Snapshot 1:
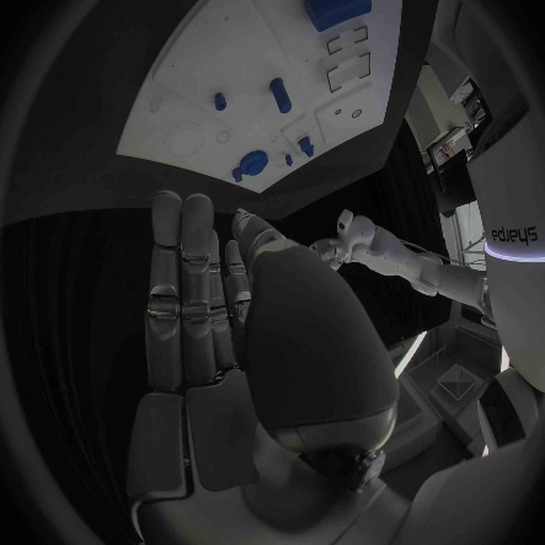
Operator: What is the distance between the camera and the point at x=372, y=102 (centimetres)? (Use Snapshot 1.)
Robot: About 22.6 cm
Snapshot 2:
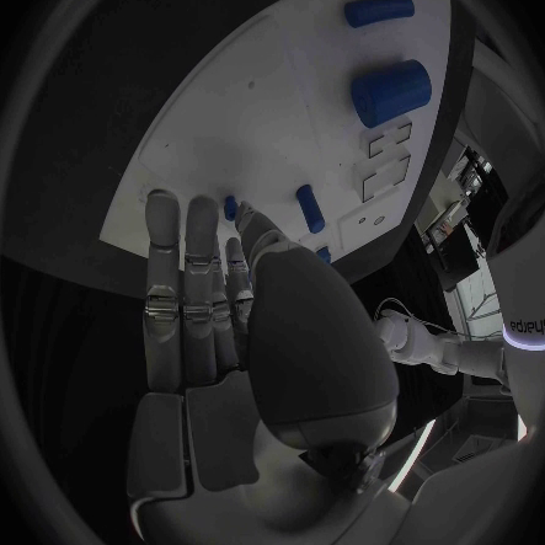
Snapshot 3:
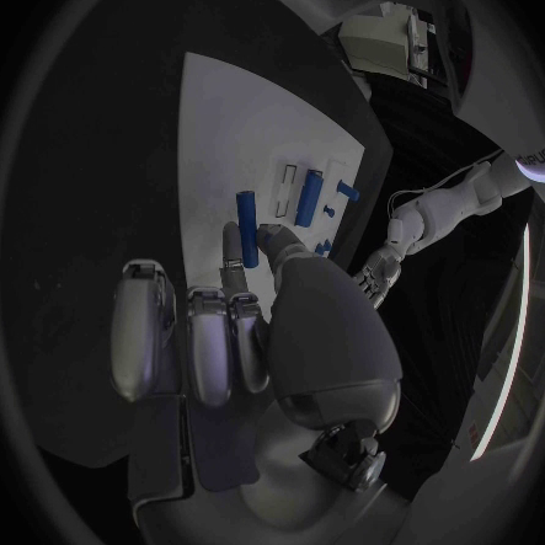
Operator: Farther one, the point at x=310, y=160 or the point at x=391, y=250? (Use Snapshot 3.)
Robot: The point at x=391, y=250
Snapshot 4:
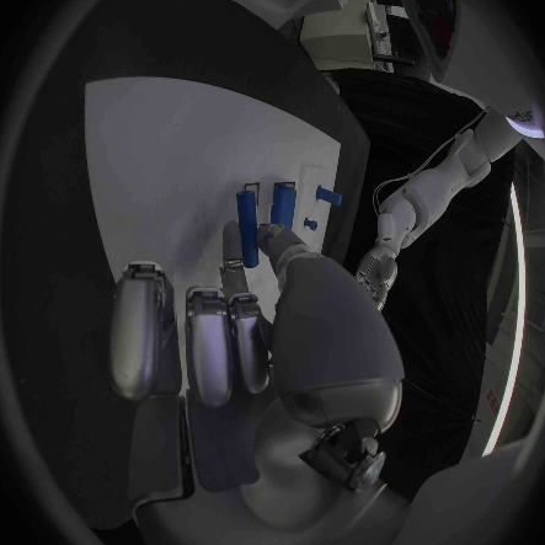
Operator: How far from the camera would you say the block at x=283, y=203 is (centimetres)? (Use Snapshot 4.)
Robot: About 17.1 cm
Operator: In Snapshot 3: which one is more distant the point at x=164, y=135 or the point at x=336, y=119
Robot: The point at x=336, y=119
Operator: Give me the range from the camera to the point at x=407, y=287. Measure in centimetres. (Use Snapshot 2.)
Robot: About 116.6 cm
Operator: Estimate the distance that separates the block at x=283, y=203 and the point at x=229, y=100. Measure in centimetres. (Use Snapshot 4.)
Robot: About 9.8 cm
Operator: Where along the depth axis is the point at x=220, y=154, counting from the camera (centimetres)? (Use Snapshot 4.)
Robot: About 12.3 cm
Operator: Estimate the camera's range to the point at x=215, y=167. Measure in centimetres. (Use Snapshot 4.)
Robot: About 12.5 cm
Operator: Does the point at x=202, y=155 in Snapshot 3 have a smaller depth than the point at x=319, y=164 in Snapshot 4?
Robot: Yes
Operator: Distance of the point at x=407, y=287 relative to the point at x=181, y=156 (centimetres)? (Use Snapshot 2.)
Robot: About 165.1 cm
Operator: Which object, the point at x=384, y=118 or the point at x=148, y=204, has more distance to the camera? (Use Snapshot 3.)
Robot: The point at x=384, y=118
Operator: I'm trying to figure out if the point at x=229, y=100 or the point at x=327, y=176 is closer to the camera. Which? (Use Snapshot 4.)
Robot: The point at x=229, y=100
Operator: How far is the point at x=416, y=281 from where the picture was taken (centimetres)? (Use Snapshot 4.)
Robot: About 73.2 cm
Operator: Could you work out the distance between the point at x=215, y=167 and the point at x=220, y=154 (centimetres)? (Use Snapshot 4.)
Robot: About 1.0 cm
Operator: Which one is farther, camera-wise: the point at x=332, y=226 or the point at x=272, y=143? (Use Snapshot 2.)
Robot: The point at x=332, y=226
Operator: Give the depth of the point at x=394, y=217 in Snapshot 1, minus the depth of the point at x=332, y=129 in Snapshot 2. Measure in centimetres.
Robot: 111.7 cm
